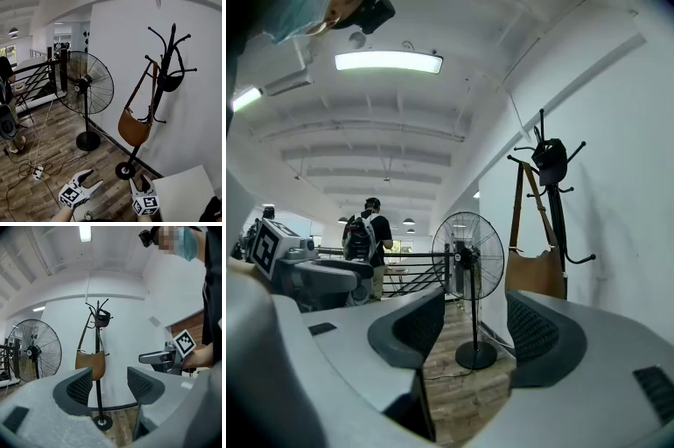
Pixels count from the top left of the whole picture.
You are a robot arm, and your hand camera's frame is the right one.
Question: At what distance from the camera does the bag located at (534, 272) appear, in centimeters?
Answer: 37.5

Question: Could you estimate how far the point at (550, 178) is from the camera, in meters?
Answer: 0.390

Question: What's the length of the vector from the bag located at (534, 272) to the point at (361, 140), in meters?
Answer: 4.159

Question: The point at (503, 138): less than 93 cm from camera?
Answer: nope

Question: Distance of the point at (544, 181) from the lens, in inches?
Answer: 16.5

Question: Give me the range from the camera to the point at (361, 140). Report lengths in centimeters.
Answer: 276.5

